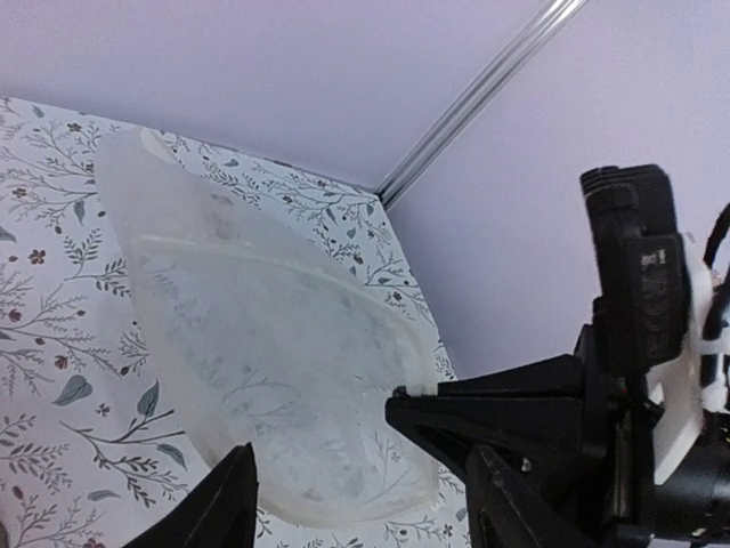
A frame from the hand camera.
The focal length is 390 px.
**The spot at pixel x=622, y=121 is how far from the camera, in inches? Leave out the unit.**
16.2

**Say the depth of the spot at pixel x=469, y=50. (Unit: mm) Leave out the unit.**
513

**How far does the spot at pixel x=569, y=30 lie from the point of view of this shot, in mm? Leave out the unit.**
467

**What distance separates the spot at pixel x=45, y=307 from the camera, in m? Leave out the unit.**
0.239

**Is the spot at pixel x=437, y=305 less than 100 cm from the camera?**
yes

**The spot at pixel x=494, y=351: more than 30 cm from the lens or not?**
yes

